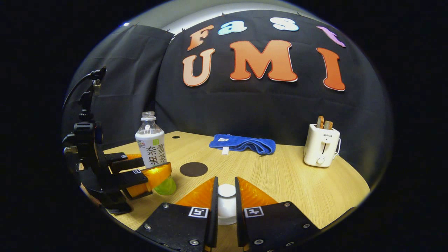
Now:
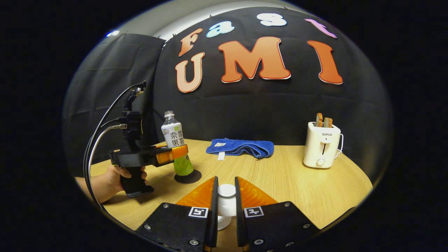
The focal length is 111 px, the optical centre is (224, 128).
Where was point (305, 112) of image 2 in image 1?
[307, 114]
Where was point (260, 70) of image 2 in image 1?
[269, 71]
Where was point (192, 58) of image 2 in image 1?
[201, 54]
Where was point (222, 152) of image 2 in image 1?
[226, 147]
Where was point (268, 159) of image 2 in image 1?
[271, 156]
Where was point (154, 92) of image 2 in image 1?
[157, 84]
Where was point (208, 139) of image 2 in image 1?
[211, 134]
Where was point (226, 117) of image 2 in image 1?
[231, 114]
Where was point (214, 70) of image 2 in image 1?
[223, 67]
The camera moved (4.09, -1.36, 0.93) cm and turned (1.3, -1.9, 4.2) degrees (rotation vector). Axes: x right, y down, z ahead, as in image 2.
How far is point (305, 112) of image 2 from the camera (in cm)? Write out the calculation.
Match in image 1: (307, 114)
Lens distortion: too large to triangulate
Estimated depth ~ 40.1 cm
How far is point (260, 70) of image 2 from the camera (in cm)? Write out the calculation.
Match in image 1: (269, 71)
Lens distortion: too large to triangulate
Estimated depth ~ 44.0 cm
